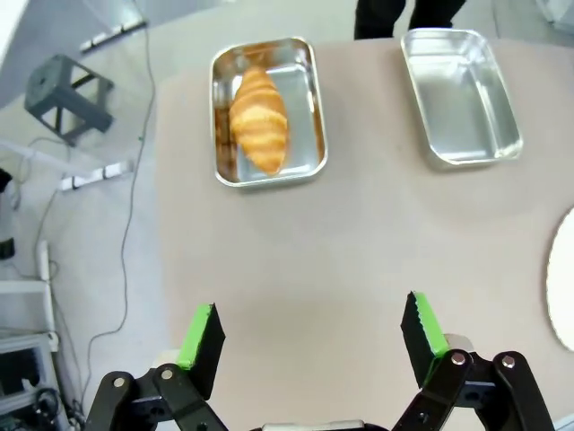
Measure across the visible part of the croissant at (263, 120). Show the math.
Physical size ≈ 6.4 cm
Endpoints: (230, 120), (287, 120)
Size in the image = 287 − 230 = 57 px
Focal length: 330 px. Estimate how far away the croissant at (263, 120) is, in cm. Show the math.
Depth = focal length × physical size ÷ size in the image = 330 × 6.4 ÷ 57 = 37.1 cm
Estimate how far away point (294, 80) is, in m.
0.405
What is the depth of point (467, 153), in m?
0.366
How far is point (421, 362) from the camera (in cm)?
10.4
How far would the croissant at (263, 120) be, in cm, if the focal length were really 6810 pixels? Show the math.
Depth = focal length × physical size ÷ size in the image = 6810 × 6.4 ÷ 57 = 764.6 cm
